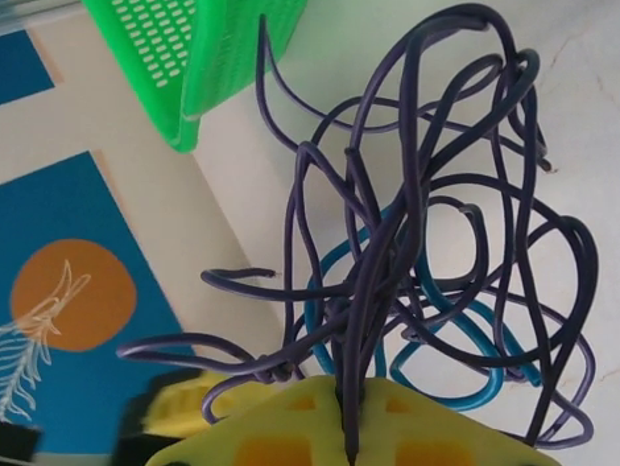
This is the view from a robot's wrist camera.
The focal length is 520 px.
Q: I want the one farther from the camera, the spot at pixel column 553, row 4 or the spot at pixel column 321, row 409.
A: The spot at pixel column 553, row 4.
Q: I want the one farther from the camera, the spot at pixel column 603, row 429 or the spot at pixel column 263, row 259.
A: The spot at pixel column 263, row 259.
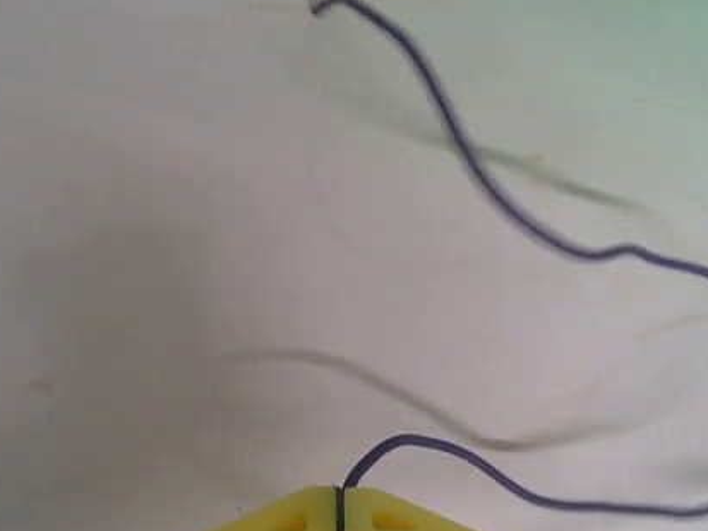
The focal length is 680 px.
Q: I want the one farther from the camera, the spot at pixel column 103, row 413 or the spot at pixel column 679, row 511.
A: The spot at pixel column 679, row 511.
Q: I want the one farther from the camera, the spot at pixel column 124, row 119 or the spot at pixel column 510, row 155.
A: The spot at pixel column 510, row 155.
